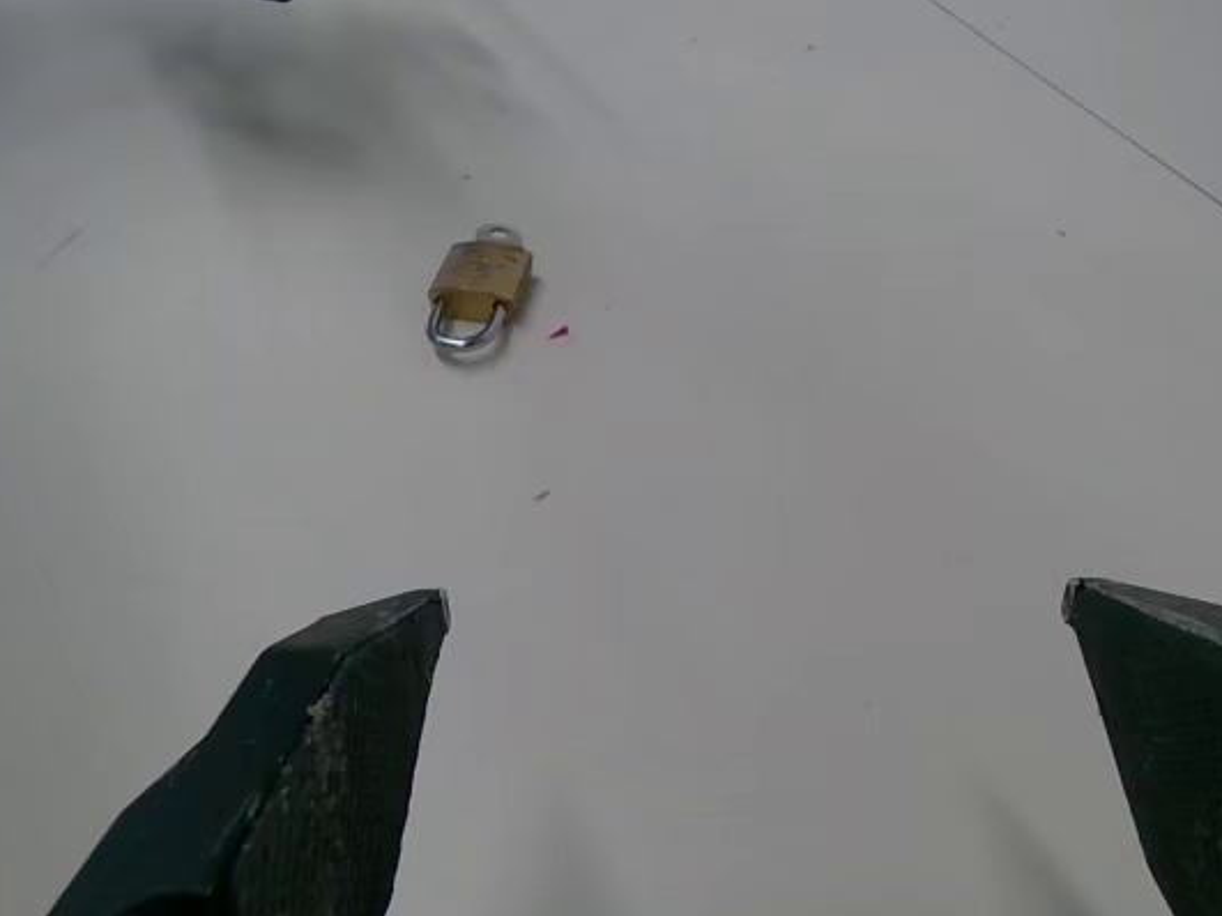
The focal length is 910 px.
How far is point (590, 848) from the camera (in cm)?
14.9
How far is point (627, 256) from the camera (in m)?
0.25
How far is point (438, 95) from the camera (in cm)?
30.4
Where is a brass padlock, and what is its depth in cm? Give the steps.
Location: (482, 284)
Endpoints: (441, 272), (516, 317)
Size in the image = √((516 − 441)² + (317 − 272)²) = 87 px
Physical size ≈ 2.4 cm
Depth = focal length × physical size / size in the image = 910 × 2.4 / 87 = 25.1 cm
